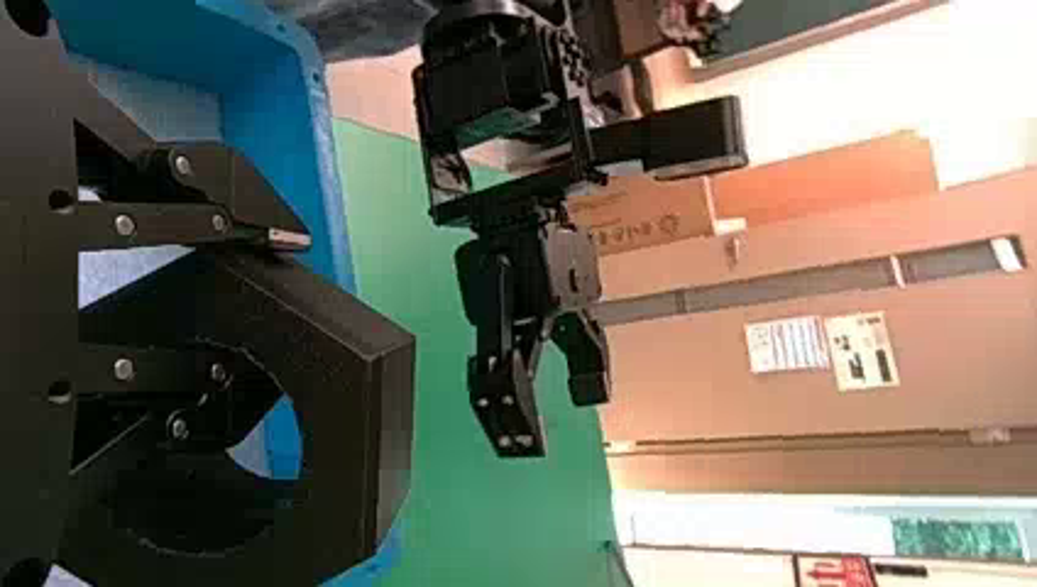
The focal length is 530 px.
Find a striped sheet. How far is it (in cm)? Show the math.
Position in the image: (786, 346)
Endpoints: (783, 318), (789, 369)
Size in the image = sqrt((789 - 783)^2 + (369 - 318)^2) = 51 px
Physical size: about 20.9 cm
Distance = focal length * physical size / size in the image = 530 * 20.9 / 51 = 217.2 cm
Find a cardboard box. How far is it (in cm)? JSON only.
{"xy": [649, 216], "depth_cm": 243.4}
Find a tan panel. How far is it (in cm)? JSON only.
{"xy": [686, 368], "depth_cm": 232.2}
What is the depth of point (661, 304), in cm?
240.3
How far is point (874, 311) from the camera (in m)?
2.031
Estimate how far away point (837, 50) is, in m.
2.358
